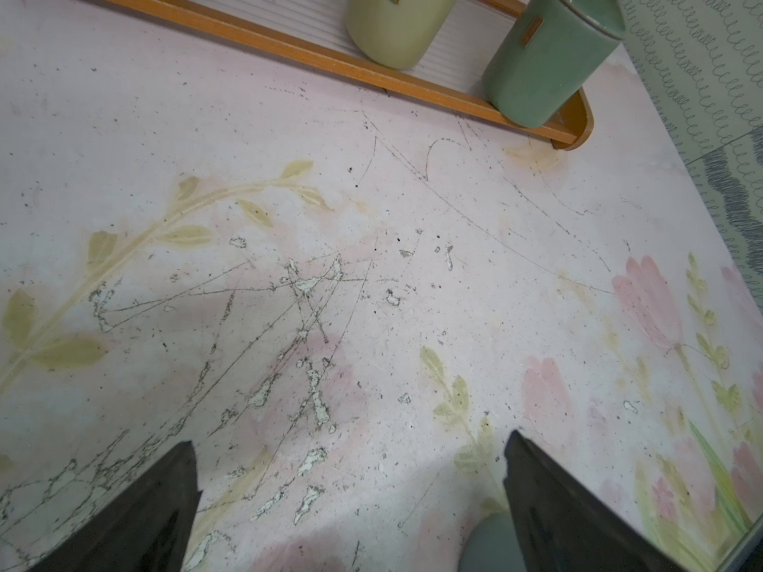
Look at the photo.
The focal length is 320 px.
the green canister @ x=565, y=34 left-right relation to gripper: right
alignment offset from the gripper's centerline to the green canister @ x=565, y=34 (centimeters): 16.3 to the right; 13.3 up
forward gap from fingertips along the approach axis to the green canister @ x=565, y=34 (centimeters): 23.7
